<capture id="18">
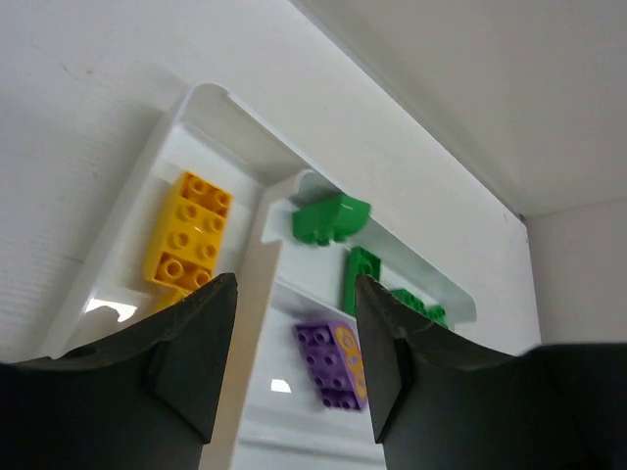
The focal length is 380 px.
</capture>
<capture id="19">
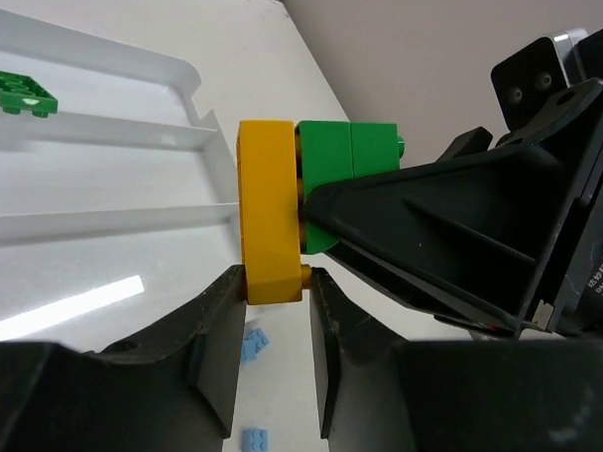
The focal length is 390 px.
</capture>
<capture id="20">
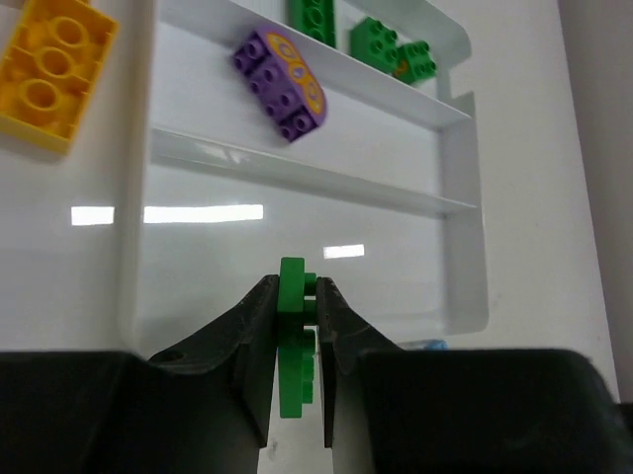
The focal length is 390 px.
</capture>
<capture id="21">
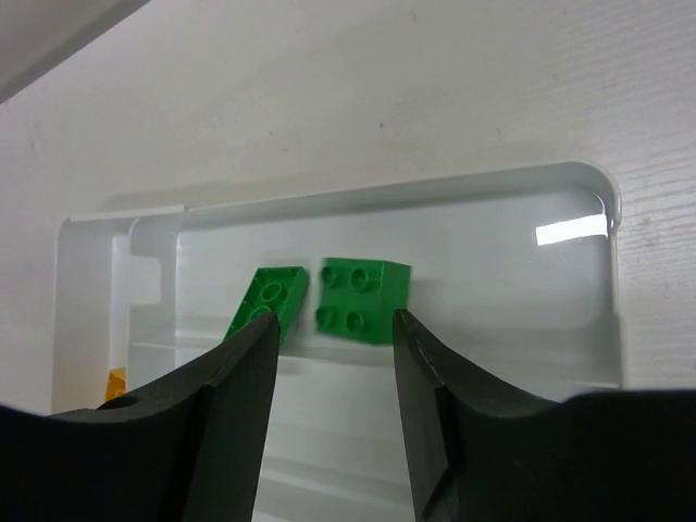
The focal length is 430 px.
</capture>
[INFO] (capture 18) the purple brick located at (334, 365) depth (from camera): 244 mm
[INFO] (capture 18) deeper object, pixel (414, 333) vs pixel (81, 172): Pixel (81, 172)
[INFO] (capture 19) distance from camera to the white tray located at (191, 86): 397 mm
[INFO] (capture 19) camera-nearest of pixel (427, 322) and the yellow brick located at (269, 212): The yellow brick located at (269, 212)
